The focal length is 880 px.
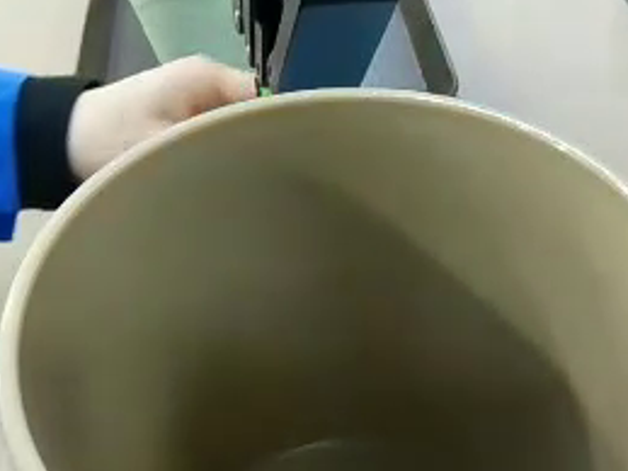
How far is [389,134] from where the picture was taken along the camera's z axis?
12.8 centimetres

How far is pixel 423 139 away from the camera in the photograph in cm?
12.7

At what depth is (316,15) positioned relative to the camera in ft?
0.787

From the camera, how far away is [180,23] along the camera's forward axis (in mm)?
566

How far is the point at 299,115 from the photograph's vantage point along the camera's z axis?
0.127 meters

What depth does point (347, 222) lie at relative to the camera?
139 millimetres

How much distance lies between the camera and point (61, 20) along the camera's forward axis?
0.812 m

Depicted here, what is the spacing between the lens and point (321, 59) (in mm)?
255

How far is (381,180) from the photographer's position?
5.26 inches
